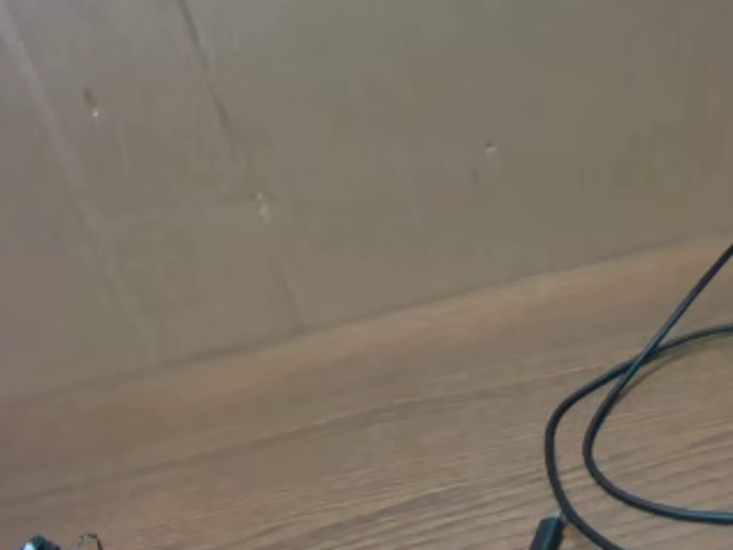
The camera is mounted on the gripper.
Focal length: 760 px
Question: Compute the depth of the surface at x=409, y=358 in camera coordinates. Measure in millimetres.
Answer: The camera is separated from the surface at x=409, y=358 by 568mm.

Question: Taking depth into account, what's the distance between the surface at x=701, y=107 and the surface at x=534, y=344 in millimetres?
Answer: Between the surface at x=701, y=107 and the surface at x=534, y=344, the distance is 233mm.

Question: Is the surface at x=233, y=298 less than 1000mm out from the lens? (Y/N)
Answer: Y

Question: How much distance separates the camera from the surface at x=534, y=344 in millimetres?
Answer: The estimated depth of the surface at x=534, y=344 from the camera is 524mm.

